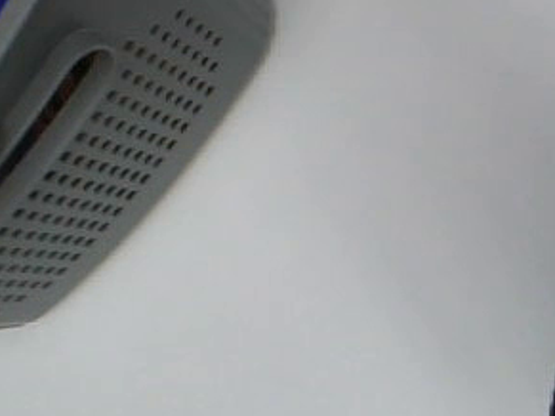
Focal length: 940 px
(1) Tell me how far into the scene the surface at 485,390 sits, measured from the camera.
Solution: The camera is 40.8 cm from the surface at 485,390.
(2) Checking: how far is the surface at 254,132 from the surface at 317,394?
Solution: 12.5 cm
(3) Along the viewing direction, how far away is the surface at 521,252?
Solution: Roughly 40.9 cm.
